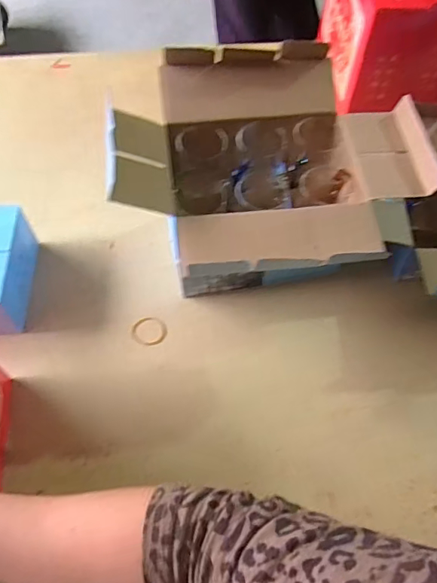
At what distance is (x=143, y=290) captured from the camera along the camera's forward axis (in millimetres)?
891

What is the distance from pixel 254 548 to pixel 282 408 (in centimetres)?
49.6

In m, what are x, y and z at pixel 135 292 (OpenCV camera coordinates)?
(-0.152, 0.003, 0.893)

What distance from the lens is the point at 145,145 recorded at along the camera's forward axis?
0.790m

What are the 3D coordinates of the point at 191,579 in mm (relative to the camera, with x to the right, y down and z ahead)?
(-17, 188, 314)

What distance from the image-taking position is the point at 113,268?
91.8 centimetres

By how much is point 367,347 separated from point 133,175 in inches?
19.55

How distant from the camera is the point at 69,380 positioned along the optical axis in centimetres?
81.7

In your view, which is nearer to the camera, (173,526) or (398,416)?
(173,526)

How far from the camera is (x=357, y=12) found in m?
0.971

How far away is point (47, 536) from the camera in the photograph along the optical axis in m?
0.342

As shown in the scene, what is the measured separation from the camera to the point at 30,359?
33.05 inches

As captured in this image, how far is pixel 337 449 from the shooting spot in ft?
2.444

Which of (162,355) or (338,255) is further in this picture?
(162,355)

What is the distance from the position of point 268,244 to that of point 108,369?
1.176ft

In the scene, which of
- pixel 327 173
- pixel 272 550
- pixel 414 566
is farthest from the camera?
pixel 327 173

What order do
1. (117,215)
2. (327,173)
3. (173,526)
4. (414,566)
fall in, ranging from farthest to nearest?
(117,215) > (327,173) > (173,526) > (414,566)

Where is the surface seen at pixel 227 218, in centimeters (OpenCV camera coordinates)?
(1.4, -10.1, 67.6)

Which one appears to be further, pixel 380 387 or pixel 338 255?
pixel 380 387

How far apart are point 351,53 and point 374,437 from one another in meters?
0.767

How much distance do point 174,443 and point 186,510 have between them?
1.503 feet

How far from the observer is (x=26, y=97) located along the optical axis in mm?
1130

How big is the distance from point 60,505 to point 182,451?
43.9 cm
